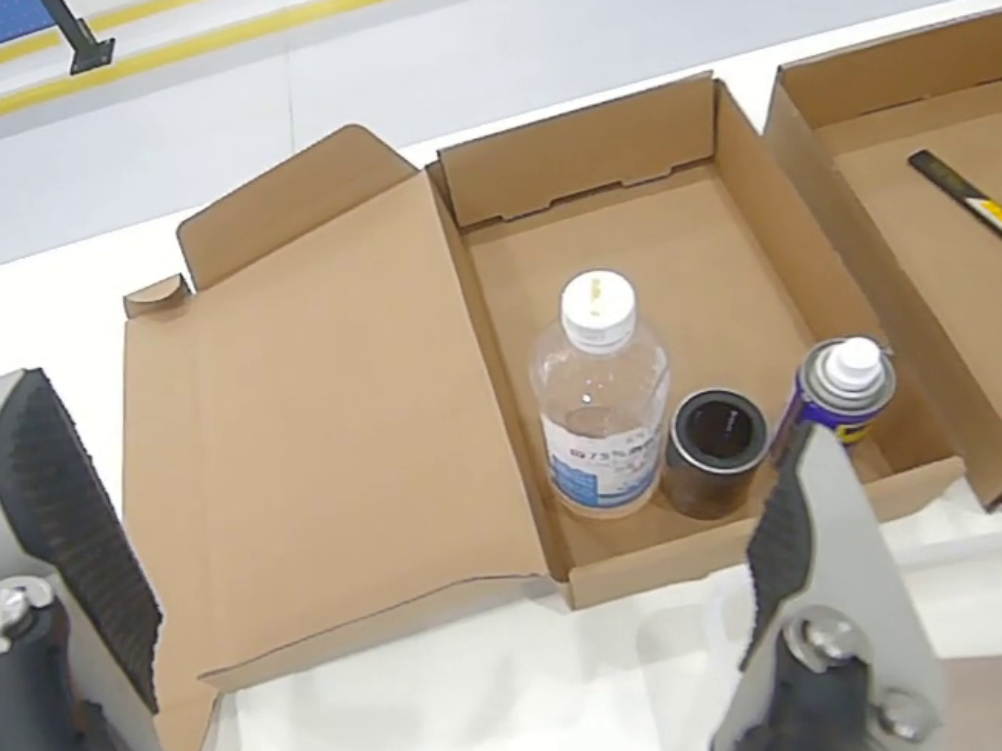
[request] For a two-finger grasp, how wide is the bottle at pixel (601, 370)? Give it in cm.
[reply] 6.0 centimetres
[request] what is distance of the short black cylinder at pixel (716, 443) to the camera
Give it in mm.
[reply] 405 millimetres
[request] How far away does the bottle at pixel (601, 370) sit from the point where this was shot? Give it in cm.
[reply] 32.1 centimetres
